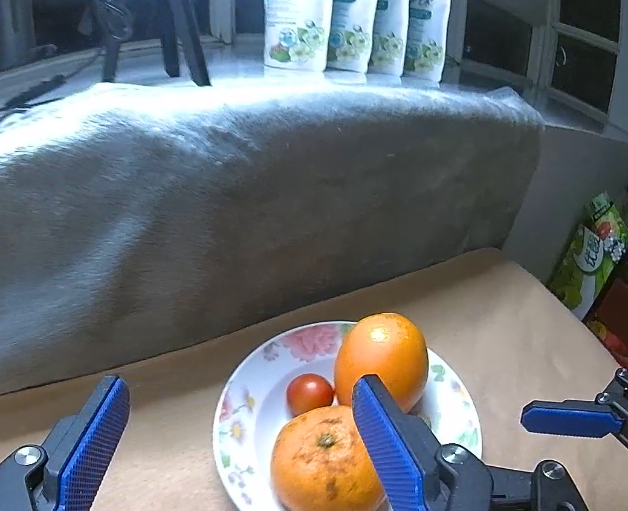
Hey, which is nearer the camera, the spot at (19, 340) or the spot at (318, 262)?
The spot at (19, 340)
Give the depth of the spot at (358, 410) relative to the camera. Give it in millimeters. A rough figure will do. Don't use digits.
One hundred twelve millimetres
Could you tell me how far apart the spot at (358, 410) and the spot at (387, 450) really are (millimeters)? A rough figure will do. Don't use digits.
Twenty-seven millimetres
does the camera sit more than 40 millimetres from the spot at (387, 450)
Yep
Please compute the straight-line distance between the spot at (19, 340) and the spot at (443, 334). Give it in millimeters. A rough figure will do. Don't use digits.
Three hundred thirty-two millimetres
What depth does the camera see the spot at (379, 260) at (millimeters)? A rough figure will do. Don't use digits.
Three hundred thirty millimetres
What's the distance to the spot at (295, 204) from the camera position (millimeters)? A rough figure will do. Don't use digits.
Two hundred forty-three millimetres
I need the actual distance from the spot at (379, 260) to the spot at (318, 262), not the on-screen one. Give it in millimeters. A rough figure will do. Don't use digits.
Seventy-one millimetres
